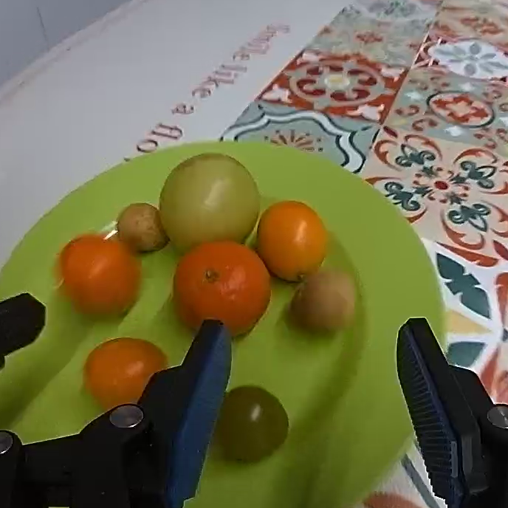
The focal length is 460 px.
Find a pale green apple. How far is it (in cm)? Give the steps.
Pixel: (210, 197)
Edges: (158, 208), (259, 192)
Size in pixels = √((259 − 158)² + (208 − 192)²) = 102 px
Real size ≈ 4.9 cm
Distance from the camera = focal length × real size / size in pixels = 460 × 4.9 / 102 = 22.1 cm
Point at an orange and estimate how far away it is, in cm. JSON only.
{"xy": [99, 275], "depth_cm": 18.3}
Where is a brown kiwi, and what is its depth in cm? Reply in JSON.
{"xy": [324, 298], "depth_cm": 18.7}
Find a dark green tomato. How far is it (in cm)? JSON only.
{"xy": [252, 422], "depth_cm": 14.8}
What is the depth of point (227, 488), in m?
0.143
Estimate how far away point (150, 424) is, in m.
0.076
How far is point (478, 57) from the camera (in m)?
0.394
